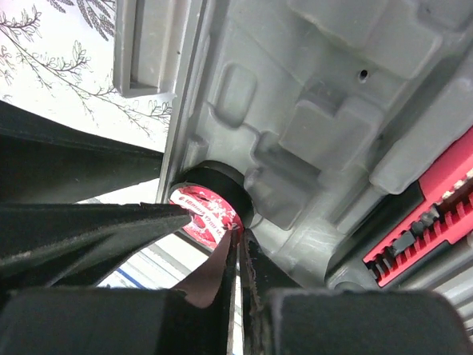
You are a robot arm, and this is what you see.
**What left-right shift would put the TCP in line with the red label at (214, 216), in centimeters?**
1.2 cm to the left

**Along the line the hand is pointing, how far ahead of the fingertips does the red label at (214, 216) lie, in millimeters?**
About 5 mm

